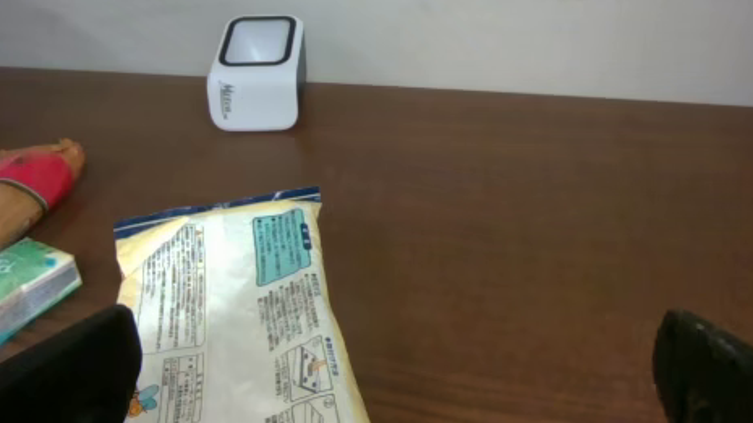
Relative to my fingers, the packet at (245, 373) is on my left.
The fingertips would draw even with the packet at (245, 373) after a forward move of 112 mm.
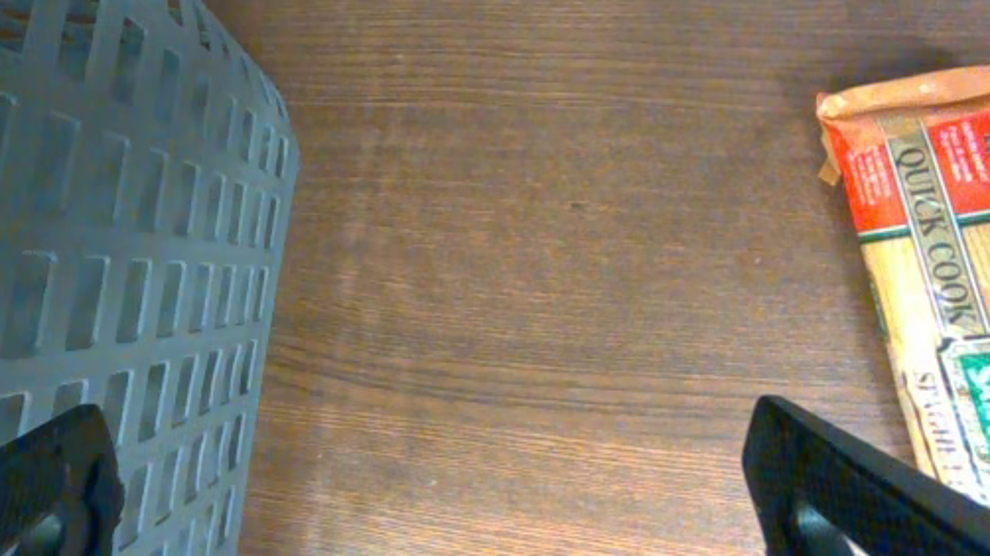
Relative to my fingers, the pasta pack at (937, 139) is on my right.
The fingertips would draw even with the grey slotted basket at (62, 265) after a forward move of 78 mm.
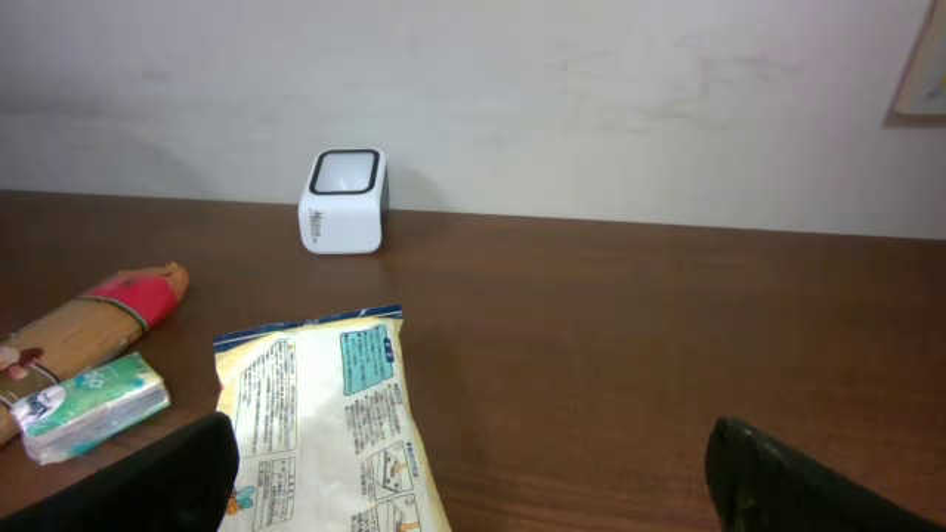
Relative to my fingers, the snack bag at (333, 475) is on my left.
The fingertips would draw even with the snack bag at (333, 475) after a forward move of 112 mm.
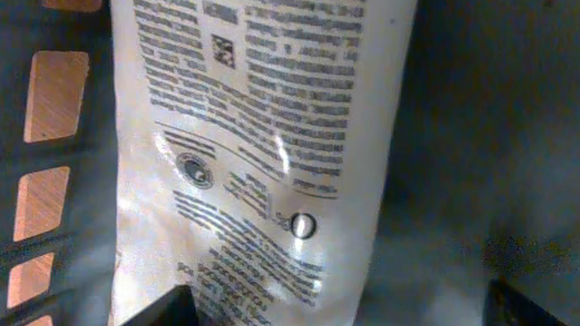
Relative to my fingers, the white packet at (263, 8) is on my left.
